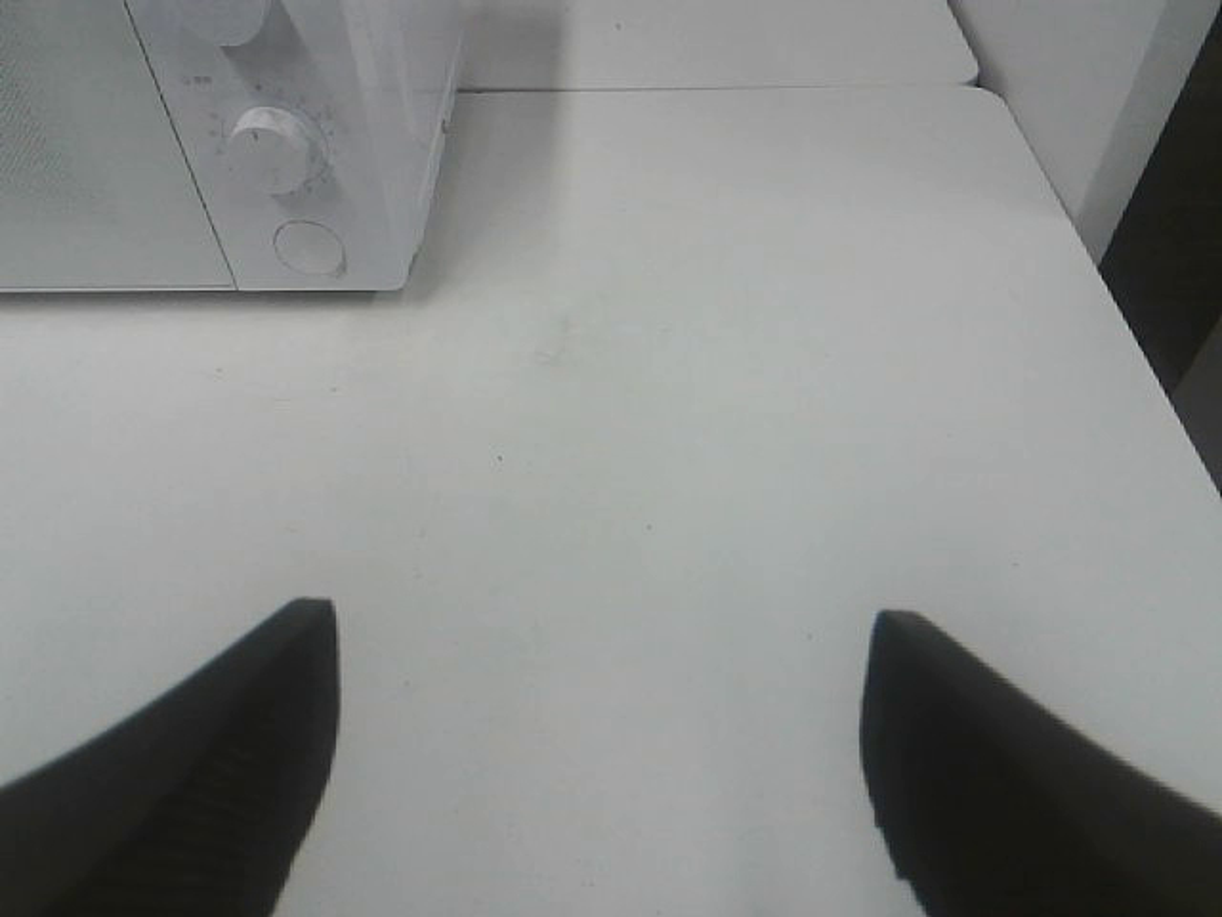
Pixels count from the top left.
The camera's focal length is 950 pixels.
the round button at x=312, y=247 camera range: 49.3 centimetres.
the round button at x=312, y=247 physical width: 3.4 centimetres.
